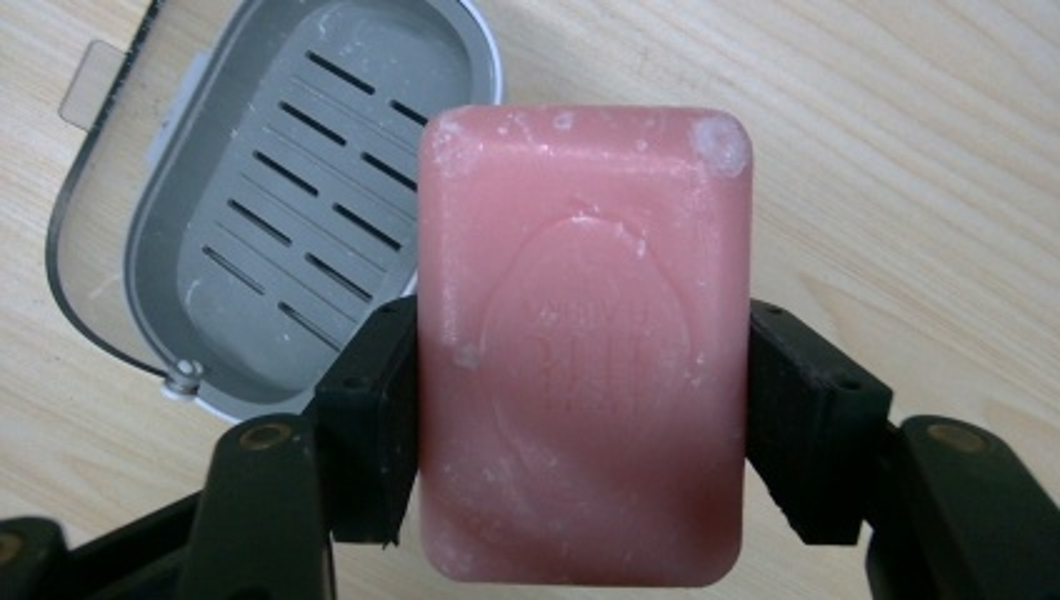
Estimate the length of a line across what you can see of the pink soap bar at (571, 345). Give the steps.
Actual size ~ 4.8 cm
Edges: (422, 342), (747, 349)
Apparent size = sqrt((747 - 422)**2 + (349 - 342)**2) = 325 px
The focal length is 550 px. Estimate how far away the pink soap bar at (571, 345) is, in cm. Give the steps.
Depth = focal length * actual size / apparent size = 550 * 4.8 / 325 = 8.1 cm
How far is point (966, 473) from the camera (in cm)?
6.0
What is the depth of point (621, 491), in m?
0.08
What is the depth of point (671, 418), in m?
0.08
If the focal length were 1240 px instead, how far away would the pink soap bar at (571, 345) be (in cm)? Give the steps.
Depth = focal length * actual size / apparent size = 1240 * 4.8 / 325 = 18.3 cm
